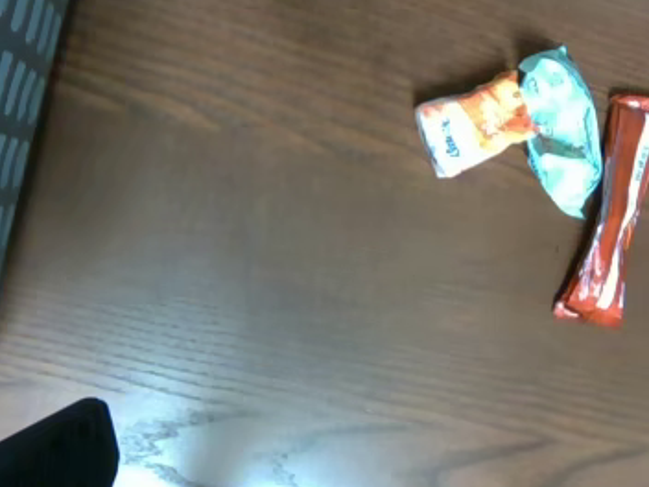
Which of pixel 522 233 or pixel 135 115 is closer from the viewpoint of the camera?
pixel 135 115

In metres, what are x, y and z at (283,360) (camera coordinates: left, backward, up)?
(0.027, -0.423, -0.081)

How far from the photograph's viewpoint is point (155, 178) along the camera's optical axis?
0.41 m

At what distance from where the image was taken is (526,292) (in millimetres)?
439

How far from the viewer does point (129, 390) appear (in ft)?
1.36

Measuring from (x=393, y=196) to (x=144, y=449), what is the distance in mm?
239

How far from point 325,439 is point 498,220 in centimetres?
20.1

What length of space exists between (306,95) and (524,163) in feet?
0.55

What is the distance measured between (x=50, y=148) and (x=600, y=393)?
0.43 metres

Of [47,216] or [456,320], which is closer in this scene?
[47,216]

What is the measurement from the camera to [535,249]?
0.44 meters

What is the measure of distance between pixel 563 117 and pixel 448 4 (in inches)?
4.63

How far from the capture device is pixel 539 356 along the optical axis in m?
0.44

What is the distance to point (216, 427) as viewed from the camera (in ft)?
1.38

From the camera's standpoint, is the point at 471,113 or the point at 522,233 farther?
the point at 522,233

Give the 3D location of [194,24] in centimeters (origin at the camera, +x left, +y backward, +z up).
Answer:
(8.5, -40.4, 14.5)

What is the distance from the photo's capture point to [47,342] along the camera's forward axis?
1.336 feet

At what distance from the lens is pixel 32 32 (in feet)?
1.03

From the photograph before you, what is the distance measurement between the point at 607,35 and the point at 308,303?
0.30 meters

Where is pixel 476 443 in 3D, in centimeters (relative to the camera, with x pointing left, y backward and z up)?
(-11.4, -44.1, -15.0)

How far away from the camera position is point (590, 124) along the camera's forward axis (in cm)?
38.7
